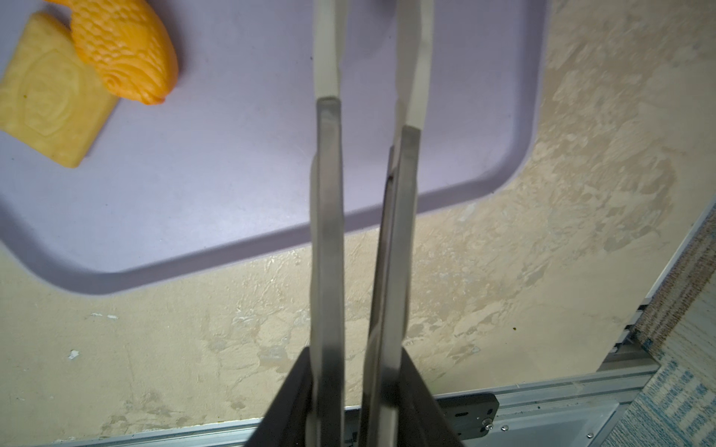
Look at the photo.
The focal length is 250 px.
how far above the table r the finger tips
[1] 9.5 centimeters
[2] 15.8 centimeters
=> [1]
